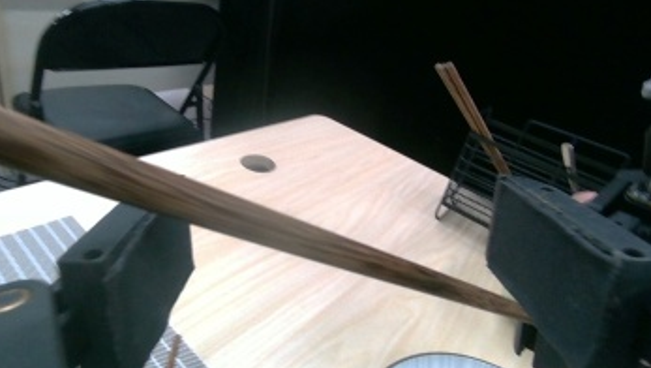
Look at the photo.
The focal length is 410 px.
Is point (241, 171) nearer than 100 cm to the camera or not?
yep
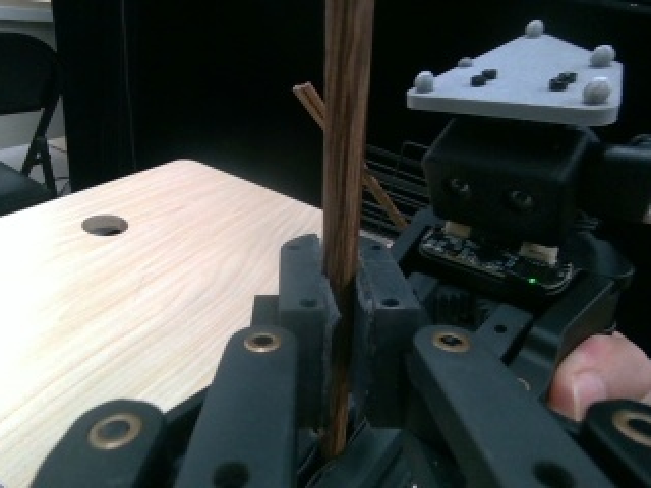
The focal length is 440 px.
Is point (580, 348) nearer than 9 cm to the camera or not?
nope
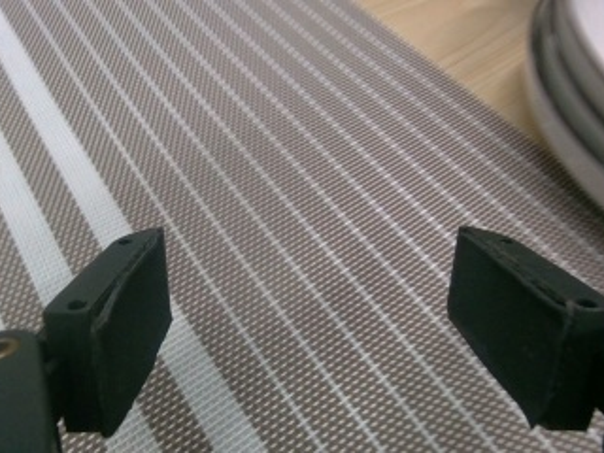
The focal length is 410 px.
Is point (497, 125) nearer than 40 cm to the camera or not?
yep
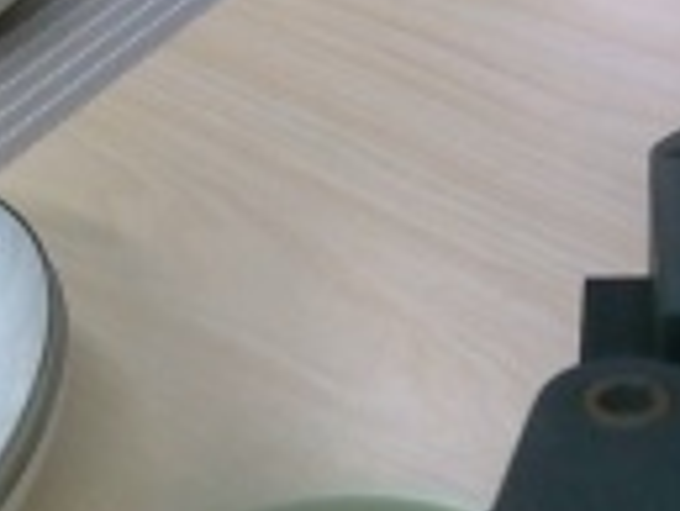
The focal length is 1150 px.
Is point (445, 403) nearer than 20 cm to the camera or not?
nope
